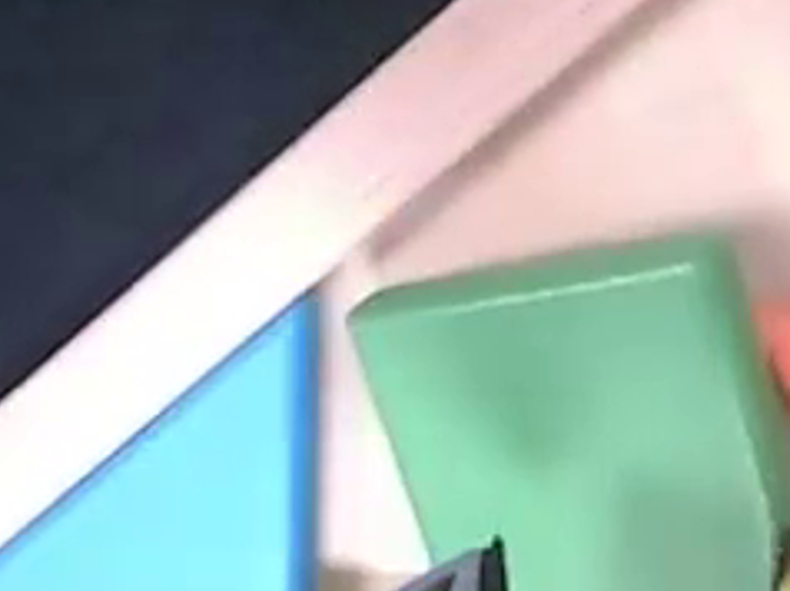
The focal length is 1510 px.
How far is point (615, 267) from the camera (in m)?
0.128
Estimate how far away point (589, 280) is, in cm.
12.7
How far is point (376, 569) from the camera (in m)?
0.146
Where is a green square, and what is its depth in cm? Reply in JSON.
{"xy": [579, 403], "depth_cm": 13.1}
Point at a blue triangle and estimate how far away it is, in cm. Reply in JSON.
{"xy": [187, 536], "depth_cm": 14.0}
